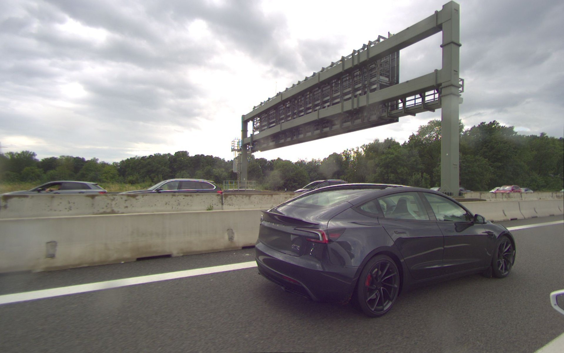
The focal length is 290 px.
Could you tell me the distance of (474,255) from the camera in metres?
6.07

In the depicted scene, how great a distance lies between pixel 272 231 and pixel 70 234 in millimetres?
3601

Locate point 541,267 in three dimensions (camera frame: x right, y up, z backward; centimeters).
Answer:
(473, -156, -531)

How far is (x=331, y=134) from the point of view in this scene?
24930mm

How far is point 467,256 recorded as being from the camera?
5.89 m

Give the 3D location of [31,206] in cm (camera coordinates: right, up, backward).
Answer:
(-689, -74, -790)

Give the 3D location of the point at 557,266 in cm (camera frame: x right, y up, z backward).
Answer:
(506, -157, -537)

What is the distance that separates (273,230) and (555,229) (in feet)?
36.7

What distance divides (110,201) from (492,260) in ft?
32.8

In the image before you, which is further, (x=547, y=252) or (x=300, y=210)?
(x=547, y=252)

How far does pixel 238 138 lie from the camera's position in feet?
122

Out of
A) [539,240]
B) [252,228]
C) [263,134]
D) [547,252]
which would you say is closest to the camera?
[252,228]

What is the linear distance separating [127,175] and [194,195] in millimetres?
60480

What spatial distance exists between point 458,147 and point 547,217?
4.82 metres

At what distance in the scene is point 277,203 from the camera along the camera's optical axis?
310cm

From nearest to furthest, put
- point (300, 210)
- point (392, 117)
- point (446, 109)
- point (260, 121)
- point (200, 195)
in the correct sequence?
point (300, 210), point (200, 195), point (446, 109), point (392, 117), point (260, 121)

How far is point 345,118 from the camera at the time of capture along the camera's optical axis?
2374 centimetres

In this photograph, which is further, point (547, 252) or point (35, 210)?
point (35, 210)

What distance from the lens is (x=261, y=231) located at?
11.9 feet

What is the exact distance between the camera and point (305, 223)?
2884 mm

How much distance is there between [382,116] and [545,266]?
14929 millimetres

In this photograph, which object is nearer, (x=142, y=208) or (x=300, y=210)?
(x=300, y=210)

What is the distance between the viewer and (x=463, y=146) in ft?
45.0
